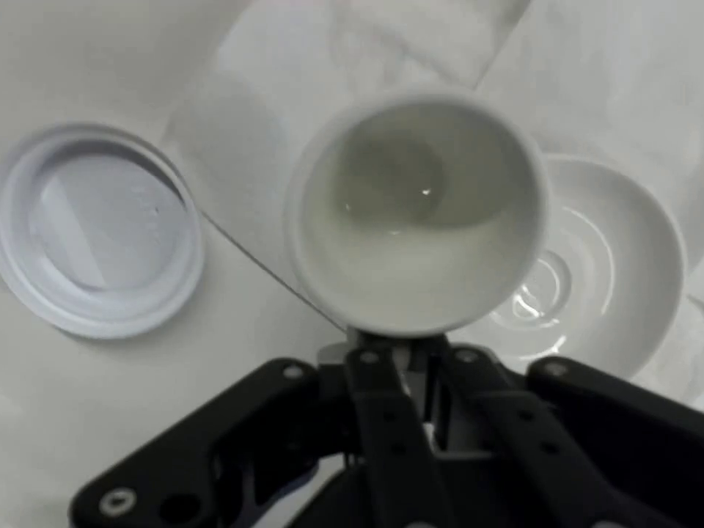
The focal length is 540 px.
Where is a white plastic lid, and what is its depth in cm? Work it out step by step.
Position in the image: (114, 227)
Endpoints: (46, 130), (139, 334)
Size in pixels = √((139 − 46)² + (334 − 130)²) = 224 px
Physical size ≈ 9.7 cm
Depth = focal length × physical size / size in pixels = 540 × 9.7 / 224 = 23.4 cm
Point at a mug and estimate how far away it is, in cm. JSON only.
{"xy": [407, 279], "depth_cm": 15.9}
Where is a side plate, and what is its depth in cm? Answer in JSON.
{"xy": [634, 285], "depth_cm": 22.6}
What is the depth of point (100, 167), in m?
0.23
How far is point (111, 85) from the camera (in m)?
0.22
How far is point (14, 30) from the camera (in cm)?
21.8
